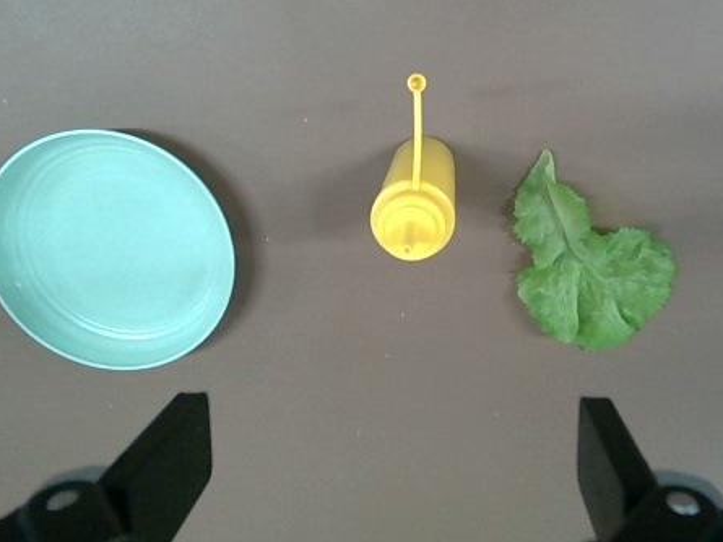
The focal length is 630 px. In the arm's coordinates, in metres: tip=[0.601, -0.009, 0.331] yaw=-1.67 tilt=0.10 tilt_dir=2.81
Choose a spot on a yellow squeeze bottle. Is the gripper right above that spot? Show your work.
Yellow squeeze bottle: pixel (411, 203)
Going straight down, the gripper lands at: (425, 221)
Error right in the image ≈ -0.007 m
Error up in the image ≈ 0.010 m
Image right, in the arm's axes = (cos(yaw), sin(yaw)) = (cos(-1.67), sin(-1.67)) = (-0.099, -0.995)
Image up, in the arm's axes = (-sin(yaw), cos(yaw)) = (0.995, -0.099)
Move = error right × image right + error up × image up = -0.007 × (-0.099, -0.995) + 0.010 × (0.995, -0.099) = (0.011, 0.006) m
Target = tip + move = (0.601, -0.009) + (0.011, 0.006) = (0.612, -0.003) m
Distance to move = √(0.011² + 0.006²) = 0.013 m
Lined up (within 0.02 m)? 0.013 < 0.02, so yes
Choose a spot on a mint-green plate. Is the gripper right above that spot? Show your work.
Mint-green plate: pixel (109, 249)
Going straight down, the gripper lands at: (425, 221)
Error right in the image ≈ -0.260 m
Error up in the image ≈ -0.063 m
Image right, in the arm's axes = (cos(yaw), sin(yaw)) = (cos(-1.67), sin(-1.67)) = (-0.099, -0.995)
Image up, in the arm's axes = (-sin(yaw), cos(yaw)) = (0.995, -0.099)
Move = error right × image right + error up × image up = -0.260 × (-0.099, -0.995) + (-0.063) × (0.995, -0.099) = (-0.037, 0.265) m
Target = tip + move = (0.601, -0.009) + (-0.037, 0.265) = (0.564, 0.256) m
Distance to move = √((-0.037)² + 0.265²) = 0.268 m
Lined up (within 0.02 m)? 0.268 ≥ 0.02, so no
